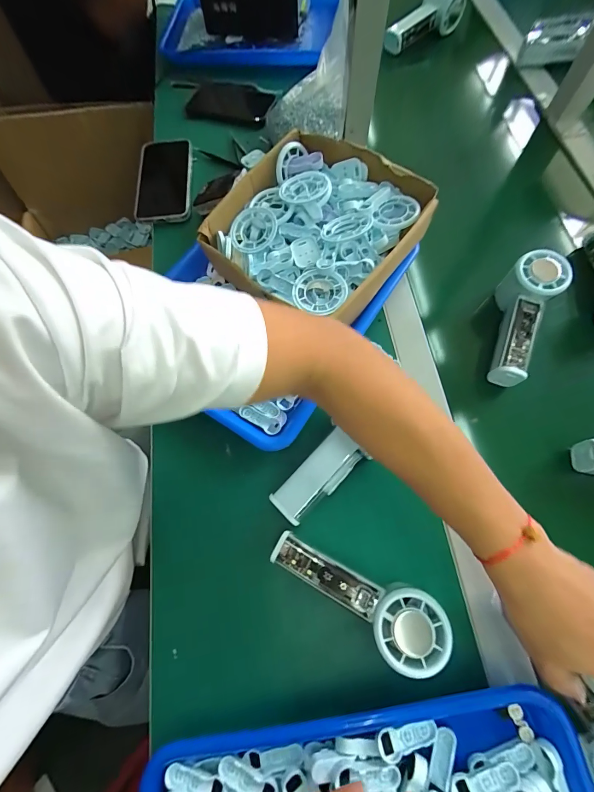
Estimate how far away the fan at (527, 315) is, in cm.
38.6
